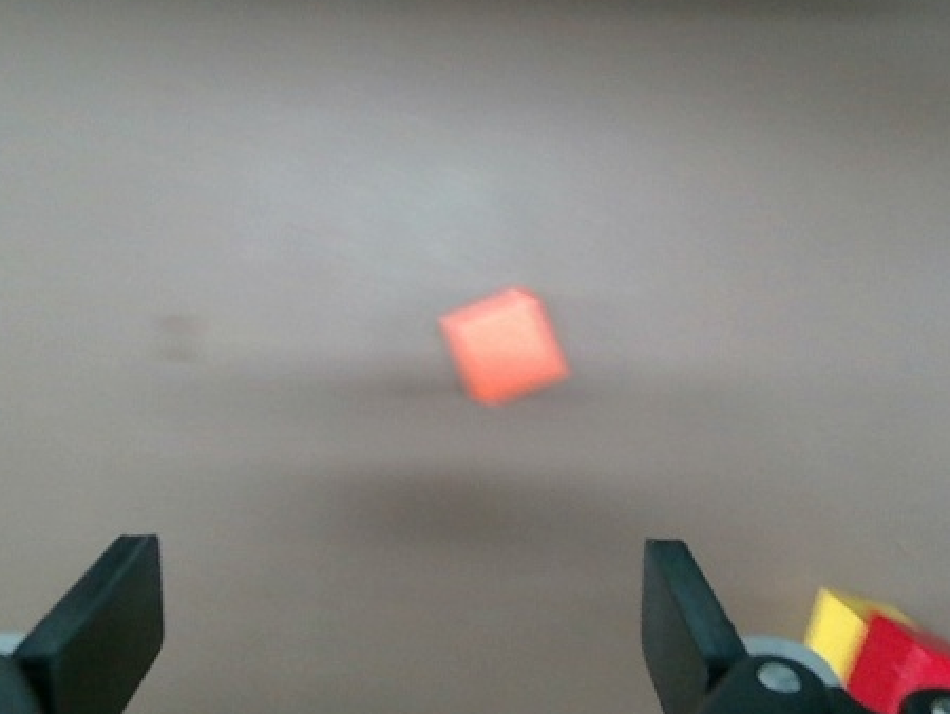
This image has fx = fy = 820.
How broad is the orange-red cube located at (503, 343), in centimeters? 5.8 centimeters
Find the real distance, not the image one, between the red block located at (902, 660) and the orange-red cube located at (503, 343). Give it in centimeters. 26.0 centimeters
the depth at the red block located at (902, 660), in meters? 0.416 meters
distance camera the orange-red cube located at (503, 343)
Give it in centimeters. 45.5 centimeters
